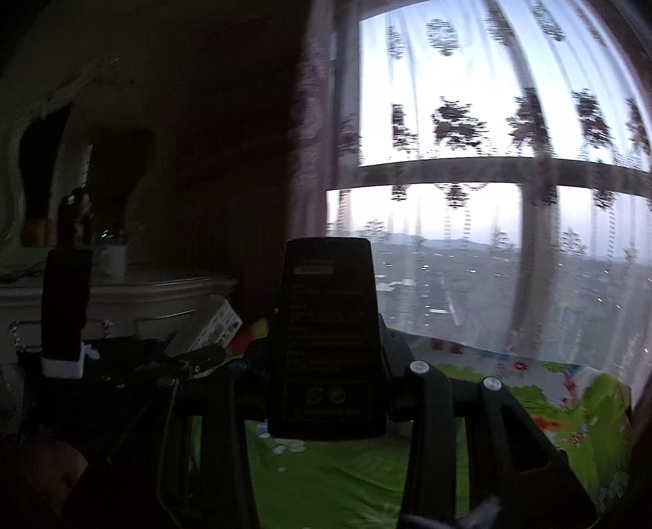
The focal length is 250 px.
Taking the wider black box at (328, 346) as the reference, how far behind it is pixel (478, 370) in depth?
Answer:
43.1 centimetres, approximately.
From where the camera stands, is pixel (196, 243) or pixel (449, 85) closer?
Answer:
Pixel (449, 85) is the nearer one.
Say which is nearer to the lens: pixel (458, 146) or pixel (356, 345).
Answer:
That's pixel (356, 345).
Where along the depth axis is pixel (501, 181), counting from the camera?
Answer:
Looks like 54.8 centimetres.
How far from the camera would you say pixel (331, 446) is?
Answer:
It's 31.7 centimetres away.
